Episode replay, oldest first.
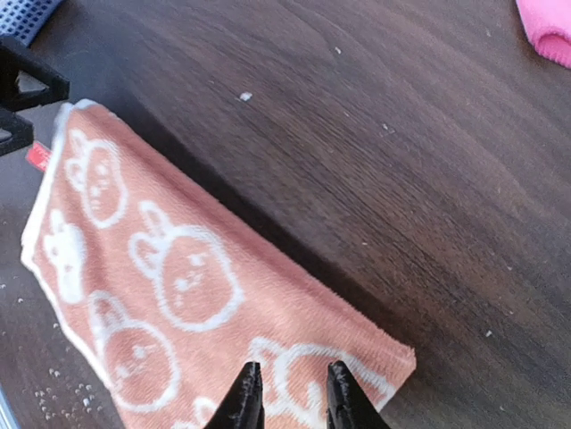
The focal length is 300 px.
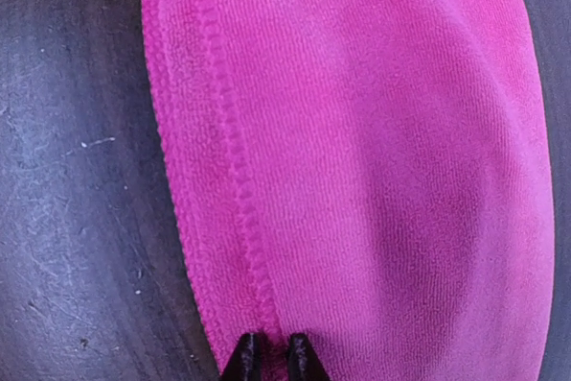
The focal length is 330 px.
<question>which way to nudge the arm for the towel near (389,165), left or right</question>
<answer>Confirmed: right.</answer>
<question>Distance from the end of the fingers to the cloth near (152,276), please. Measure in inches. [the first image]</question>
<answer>Around 3 inches to the cloth near (152,276).</answer>
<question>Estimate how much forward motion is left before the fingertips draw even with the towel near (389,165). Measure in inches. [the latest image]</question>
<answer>The towel near (389,165) is 1 inch ahead.</answer>
